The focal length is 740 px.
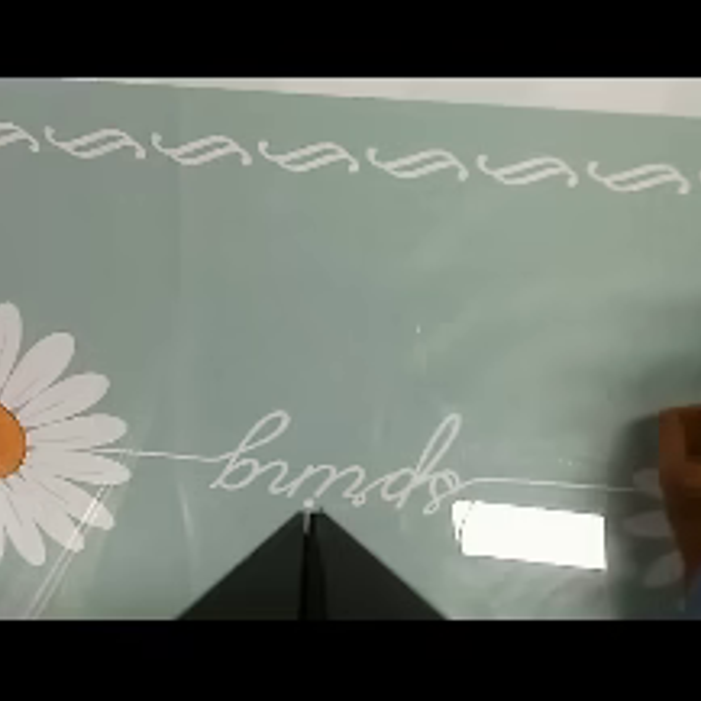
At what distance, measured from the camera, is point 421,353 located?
274mm

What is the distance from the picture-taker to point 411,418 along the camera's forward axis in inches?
11.15

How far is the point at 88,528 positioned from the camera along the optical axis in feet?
1.009

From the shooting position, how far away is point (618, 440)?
284 millimetres

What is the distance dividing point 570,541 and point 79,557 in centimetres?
20.7

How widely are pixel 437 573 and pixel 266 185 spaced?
0.172 metres

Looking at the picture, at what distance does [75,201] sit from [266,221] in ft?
0.221

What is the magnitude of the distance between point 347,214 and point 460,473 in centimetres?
11.0

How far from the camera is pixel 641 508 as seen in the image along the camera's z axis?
294 millimetres

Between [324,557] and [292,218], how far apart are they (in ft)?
0.439

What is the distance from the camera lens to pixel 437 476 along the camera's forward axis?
29.2cm

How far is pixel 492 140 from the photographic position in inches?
9.74

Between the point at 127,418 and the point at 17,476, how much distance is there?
58mm

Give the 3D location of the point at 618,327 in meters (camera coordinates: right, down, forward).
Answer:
(0.094, -0.008, 0.268)

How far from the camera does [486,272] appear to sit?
0.862 ft

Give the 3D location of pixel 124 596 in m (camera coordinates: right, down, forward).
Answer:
(-0.101, 0.110, 0.321)

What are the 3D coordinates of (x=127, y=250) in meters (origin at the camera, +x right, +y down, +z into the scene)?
(-0.080, -0.036, 0.263)

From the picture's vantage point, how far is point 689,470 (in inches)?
9.94
